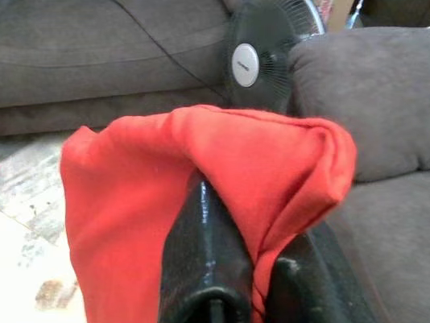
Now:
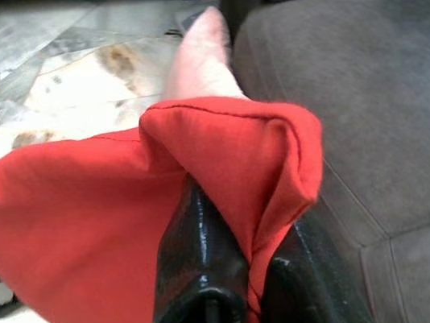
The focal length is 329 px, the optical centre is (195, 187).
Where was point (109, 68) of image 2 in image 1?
hidden
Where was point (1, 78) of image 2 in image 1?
[37, 212]
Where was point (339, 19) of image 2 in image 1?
out of view
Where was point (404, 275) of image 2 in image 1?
out of view
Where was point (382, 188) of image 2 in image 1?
out of view
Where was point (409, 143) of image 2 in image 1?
out of view
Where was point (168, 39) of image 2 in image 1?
hidden
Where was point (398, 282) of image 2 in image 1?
out of view
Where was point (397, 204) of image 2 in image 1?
out of view
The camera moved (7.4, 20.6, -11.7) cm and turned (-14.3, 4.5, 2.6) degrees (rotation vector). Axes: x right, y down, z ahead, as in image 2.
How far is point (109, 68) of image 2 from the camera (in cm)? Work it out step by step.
In image 1: hidden, so can't triangulate
Depth by eye ~ 110.7 cm
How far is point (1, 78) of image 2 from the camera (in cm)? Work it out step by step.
In image 1: (37, 212)
Lens distortion: small
Corrected for the turn = (37, 212) rotated by (14.3, -4.5, -2.6) degrees = (2, 137)
Parallax in y = 137 - 78 = 59 px
Pixels from centre = 137 - 187 = -50 px
Depth = (focal length * move down - pixels from centre * move ahead) / parallax = (329 * 20.6 - (-50) * (-11.7)) / 59 = (6777.4 - 585) / 59 = 6192.4 / 59 = 105.0 cm
